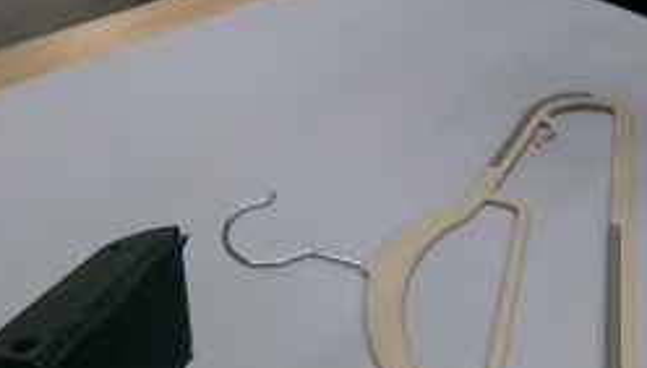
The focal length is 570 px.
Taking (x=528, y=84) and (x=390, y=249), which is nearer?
(x=390, y=249)

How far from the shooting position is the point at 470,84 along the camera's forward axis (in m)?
0.41

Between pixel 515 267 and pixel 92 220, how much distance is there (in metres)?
0.22

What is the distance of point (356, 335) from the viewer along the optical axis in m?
0.25

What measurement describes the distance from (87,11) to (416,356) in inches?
73.01

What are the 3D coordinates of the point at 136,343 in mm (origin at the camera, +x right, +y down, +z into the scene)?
(-25, 22, 78)

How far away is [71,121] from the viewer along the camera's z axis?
37.5 cm

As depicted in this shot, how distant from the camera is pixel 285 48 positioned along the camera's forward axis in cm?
45.1

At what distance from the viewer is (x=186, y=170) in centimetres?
34.0

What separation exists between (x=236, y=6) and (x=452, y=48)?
0.21 m

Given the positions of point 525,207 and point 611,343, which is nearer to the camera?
point 611,343

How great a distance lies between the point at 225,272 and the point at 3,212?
128mm

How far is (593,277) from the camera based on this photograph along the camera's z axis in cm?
27.6

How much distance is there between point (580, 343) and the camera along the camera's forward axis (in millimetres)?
247

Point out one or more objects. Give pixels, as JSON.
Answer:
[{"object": "hanger", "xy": [470, 298]}]

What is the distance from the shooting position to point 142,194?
324 mm

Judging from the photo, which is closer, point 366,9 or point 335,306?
point 335,306

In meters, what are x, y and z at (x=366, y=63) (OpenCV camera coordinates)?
(0.034, -0.091, 0.436)
